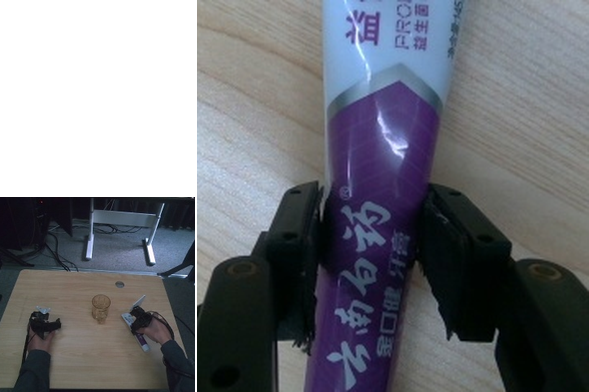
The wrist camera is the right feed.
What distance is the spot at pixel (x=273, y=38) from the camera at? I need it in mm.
Along the camera's viewing axis, the spot at pixel (x=273, y=38) is 102 mm out.
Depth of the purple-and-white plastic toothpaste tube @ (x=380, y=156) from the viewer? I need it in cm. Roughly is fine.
The camera sees the purple-and-white plastic toothpaste tube @ (x=380, y=156) at a depth of 9 cm.
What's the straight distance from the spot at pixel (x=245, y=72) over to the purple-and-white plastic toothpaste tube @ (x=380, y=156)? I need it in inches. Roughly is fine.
A straight line from the spot at pixel (x=245, y=72) to the purple-and-white plastic toothpaste tube @ (x=380, y=156) would be 2 in long.
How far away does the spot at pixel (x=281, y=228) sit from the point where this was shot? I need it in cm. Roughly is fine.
The camera is separated from the spot at pixel (x=281, y=228) by 7 cm.
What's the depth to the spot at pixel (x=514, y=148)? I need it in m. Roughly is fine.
The spot at pixel (x=514, y=148) sits 0.12 m from the camera.
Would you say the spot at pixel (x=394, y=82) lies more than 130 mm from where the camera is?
no
